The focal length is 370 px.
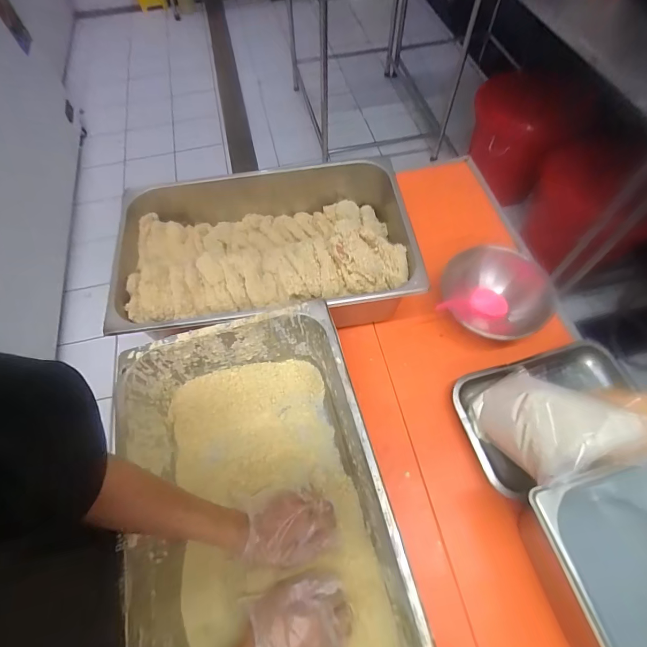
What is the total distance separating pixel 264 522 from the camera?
1.639 feet

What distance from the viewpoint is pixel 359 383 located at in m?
0.71

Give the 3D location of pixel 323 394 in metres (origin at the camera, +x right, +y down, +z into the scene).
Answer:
(0.000, 0.128, 0.660)

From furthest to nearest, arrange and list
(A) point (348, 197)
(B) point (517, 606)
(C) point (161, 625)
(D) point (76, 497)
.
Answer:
1. (A) point (348, 197)
2. (B) point (517, 606)
3. (C) point (161, 625)
4. (D) point (76, 497)

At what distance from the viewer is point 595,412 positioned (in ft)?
1.58

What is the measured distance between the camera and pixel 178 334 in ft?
1.84

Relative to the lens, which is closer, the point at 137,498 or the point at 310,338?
the point at 137,498

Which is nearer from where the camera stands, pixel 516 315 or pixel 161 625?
pixel 161 625

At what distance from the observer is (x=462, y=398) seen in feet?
2.09

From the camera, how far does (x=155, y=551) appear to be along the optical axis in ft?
1.59

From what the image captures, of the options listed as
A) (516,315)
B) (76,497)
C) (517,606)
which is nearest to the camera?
(76,497)

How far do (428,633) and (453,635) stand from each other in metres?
0.18

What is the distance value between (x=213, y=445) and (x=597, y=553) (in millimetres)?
582

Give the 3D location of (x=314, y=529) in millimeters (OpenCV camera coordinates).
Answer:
(-13, 279, 500)

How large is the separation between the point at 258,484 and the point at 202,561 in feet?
0.43

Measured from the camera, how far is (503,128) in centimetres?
168.2

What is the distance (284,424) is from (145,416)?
221 mm

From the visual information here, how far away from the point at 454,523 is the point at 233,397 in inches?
16.27

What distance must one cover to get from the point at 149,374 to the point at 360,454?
13.65 inches

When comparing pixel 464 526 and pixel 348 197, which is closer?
pixel 464 526

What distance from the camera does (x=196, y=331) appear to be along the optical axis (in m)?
0.56

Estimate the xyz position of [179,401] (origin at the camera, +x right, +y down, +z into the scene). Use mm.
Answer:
(-250, 135, 640)

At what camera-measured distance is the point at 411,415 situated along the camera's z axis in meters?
0.66
